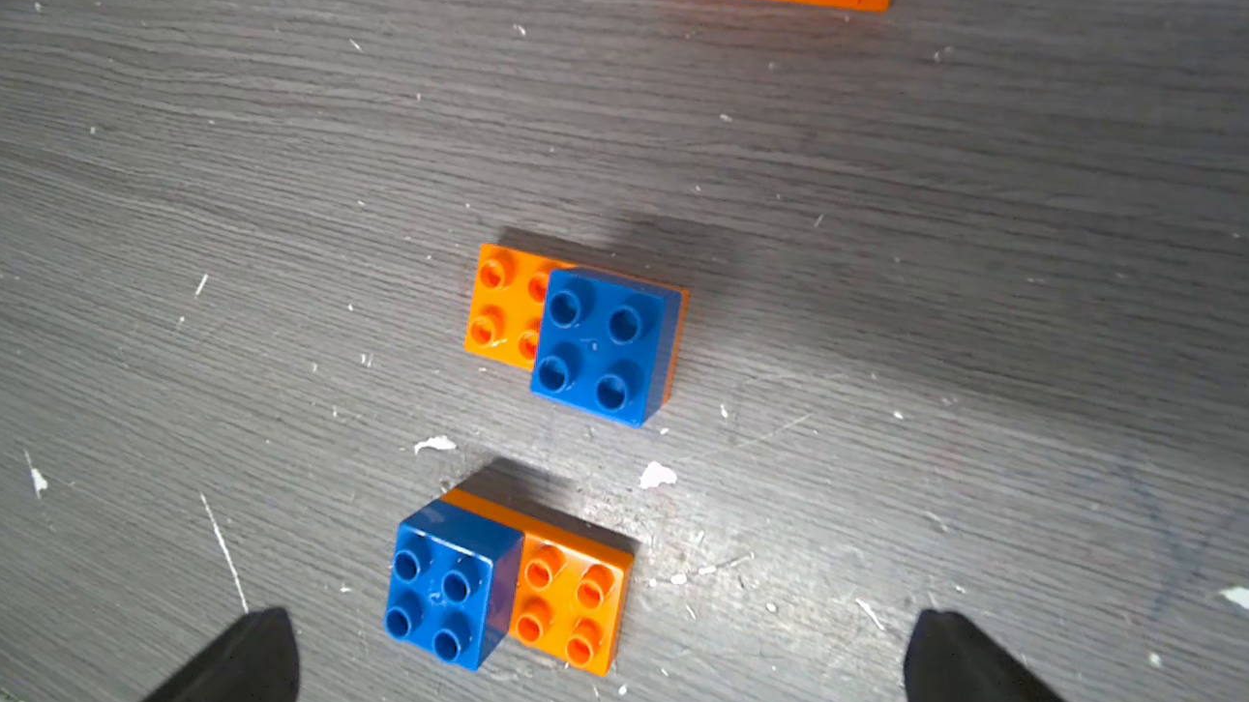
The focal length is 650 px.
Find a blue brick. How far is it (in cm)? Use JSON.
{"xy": [458, 554], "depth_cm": 18.2}
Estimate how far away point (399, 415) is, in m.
0.220
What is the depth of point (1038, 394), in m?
0.157
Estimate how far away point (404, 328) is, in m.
0.217
